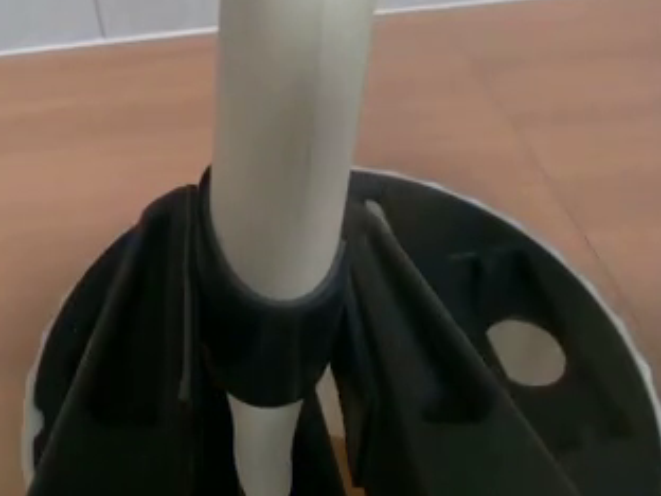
What's the distance from my viewpoint to the surface at (179, 1)? (Unit: mm)
674 mm
What's the distance from my viewpoint to the surface at (435, 130)? (Unit: mm)
595 mm
What's the distance from my viewpoint to the surface at (602, 213)? (Unit: mm)
545 mm
What's the distance from my viewpoint to the surface at (645, 321)? (Unit: mm)
474 mm
